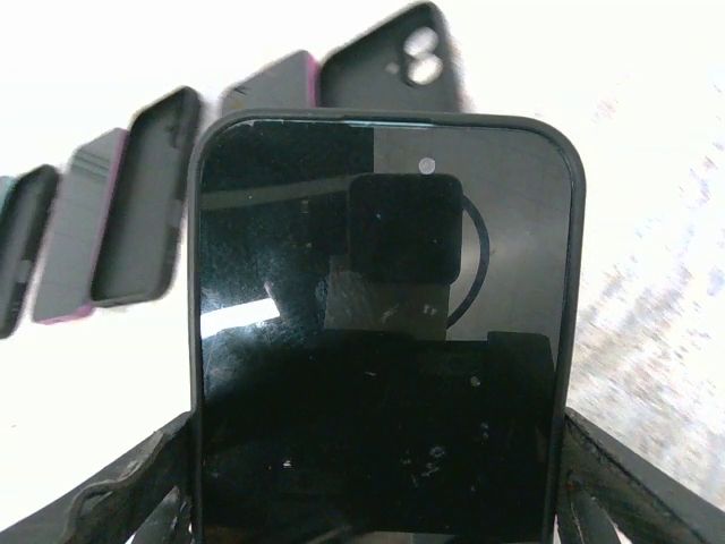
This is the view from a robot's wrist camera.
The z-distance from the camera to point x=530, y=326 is 3.4 in.
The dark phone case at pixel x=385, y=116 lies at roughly 3.4 in from the camera.
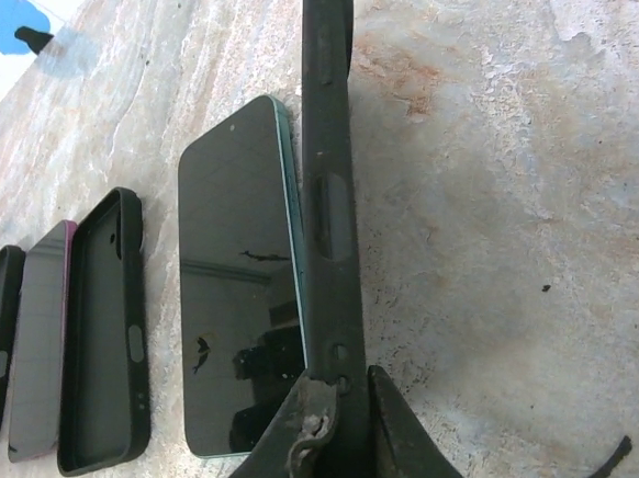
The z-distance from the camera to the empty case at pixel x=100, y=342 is 9.8 in.
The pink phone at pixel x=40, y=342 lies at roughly 11.2 in from the camera.
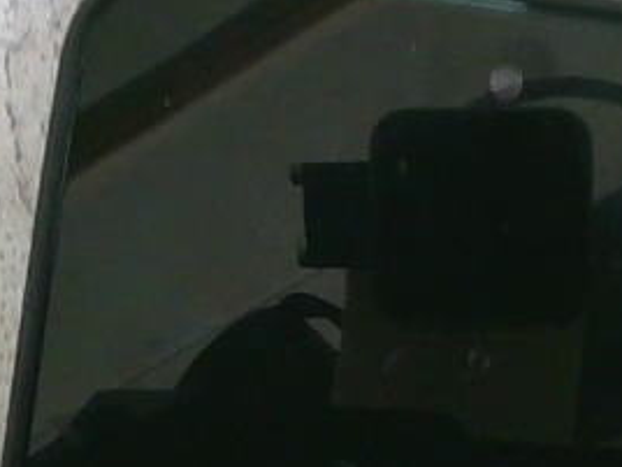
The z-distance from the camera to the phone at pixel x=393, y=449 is 3.7 in.
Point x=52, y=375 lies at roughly 3.9 in from the camera.
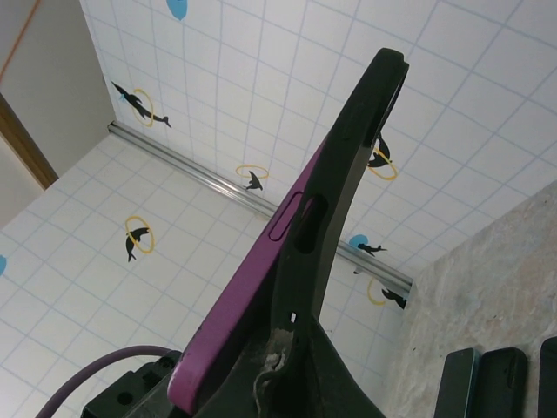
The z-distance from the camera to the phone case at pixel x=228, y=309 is 3.4 in.
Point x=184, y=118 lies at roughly 33.0 in from the camera.
